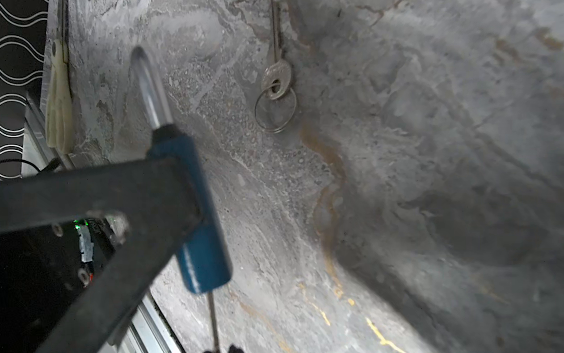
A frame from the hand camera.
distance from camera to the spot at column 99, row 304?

54 millimetres

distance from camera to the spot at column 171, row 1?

200 millimetres

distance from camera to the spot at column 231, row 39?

170 millimetres

